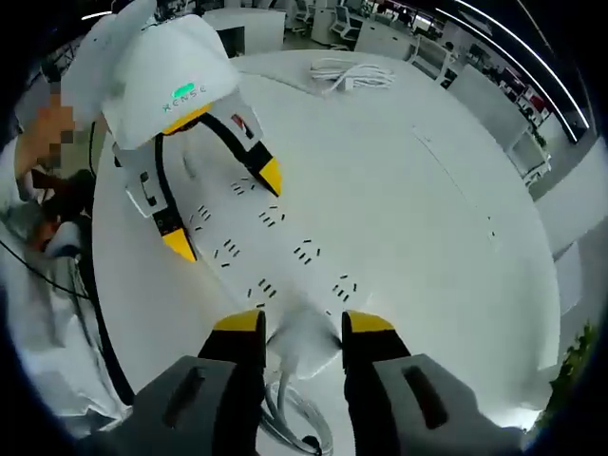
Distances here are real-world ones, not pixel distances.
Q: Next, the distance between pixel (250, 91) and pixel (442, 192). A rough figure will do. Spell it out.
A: thirty-nine centimetres
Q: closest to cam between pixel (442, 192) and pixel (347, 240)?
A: pixel (347, 240)
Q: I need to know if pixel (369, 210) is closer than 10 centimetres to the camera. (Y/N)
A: N
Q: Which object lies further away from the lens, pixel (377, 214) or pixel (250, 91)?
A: pixel (250, 91)
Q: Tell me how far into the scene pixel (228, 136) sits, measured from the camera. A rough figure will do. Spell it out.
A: fourteen centimetres
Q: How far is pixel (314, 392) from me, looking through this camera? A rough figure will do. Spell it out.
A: fourteen centimetres
